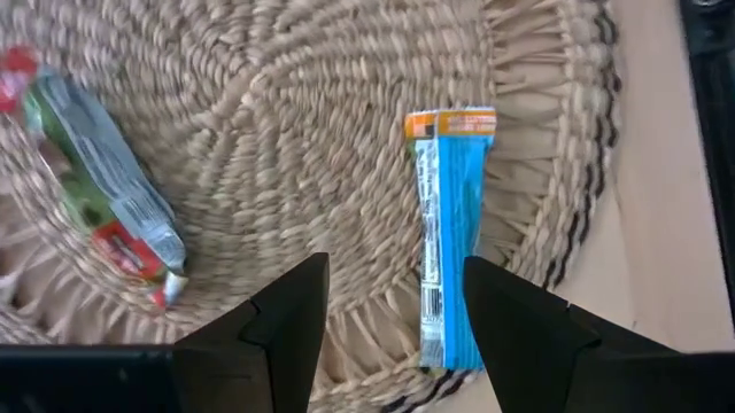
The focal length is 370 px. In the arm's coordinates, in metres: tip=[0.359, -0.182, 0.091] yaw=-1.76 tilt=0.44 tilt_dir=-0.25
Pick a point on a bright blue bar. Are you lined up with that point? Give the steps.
Bright blue bar: at (451, 230)
Going straight down, the gripper lands at: (386, 261)
Error right in the picture ≈ 0.028 m
Error up in the picture ≈ 0.015 m
Picture right, in the arm's axes = (cos(yaw), sin(yaw)) = (cos(-1.76), sin(-1.76)) = (-0.188, -0.982)
Picture up, in the arm's axes = (-sin(yaw), cos(yaw)) = (0.982, -0.188)
Move = error right * picture right + error up * picture up = 0.028 * (-0.188, -0.982) + 0.015 * (0.982, -0.188) = (0.009, -0.030) m
Goal = tip + move = (0.359, -0.182) + (0.009, -0.030) = (0.368, -0.212) m
Length of the move = sqrt(0.009^2 + (-0.030)^2) = 0.031 m
Lined up (within 0.02 m)? 0.031 >= 0.02, so no
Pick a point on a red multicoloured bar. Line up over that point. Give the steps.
Red multicoloured bar: at (103, 196)
Going straight down, the gripper lands at: (386, 261)
Error right in the picture ≈ -0.126 m
Error up in the picture ≈ 0.030 m
Picture right, in the arm's axes = (cos(yaw), sin(yaw)) = (cos(-1.76), sin(-1.76)) = (-0.188, -0.982)
Picture up, in the arm's axes = (-sin(yaw), cos(yaw)) = (0.982, -0.188)
Move = error right * picture right + error up * picture up = -0.126 * (-0.188, -0.982) + 0.030 * (0.982, -0.188) = (0.053, 0.118) m
Goal = tip + move = (0.359, -0.182) + (0.053, 0.118) = (0.412, -0.064) m
Length of the move = sqrt(0.053^2 + 0.118^2) = 0.129 m
Lined up to begin with (within 0.02 m)? 0.129 >= 0.02, so no
